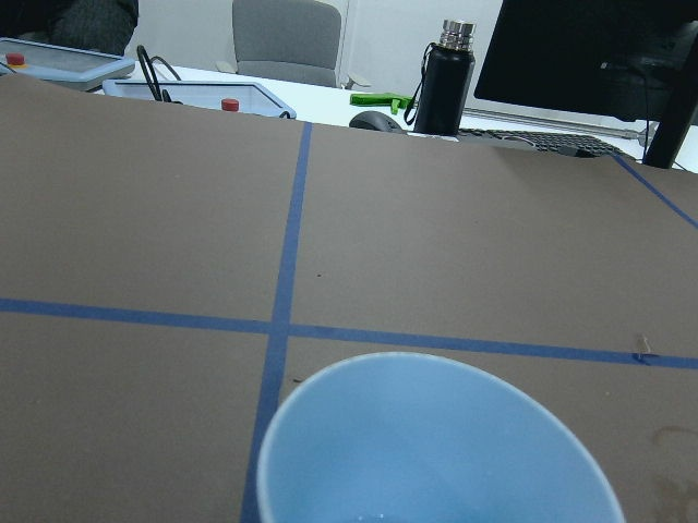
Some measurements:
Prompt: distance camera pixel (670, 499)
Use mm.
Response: 214 millimeters

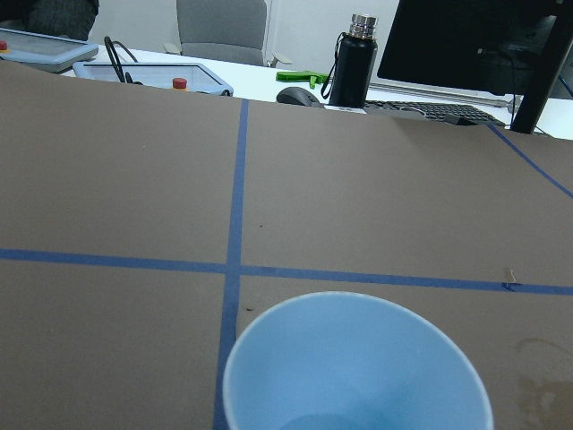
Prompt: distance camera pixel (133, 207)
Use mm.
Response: 338 millimeters

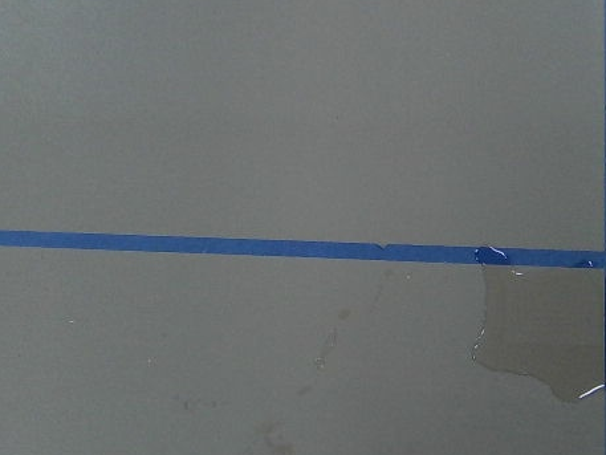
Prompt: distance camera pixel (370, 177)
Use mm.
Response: 371 millimeters

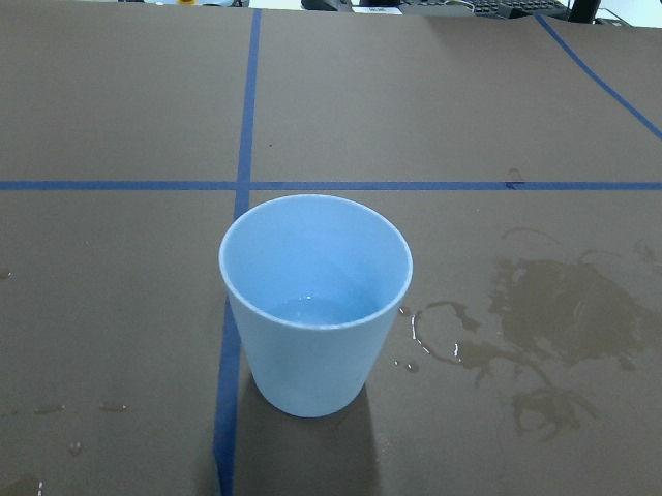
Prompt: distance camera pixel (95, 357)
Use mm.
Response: 246 millimeters

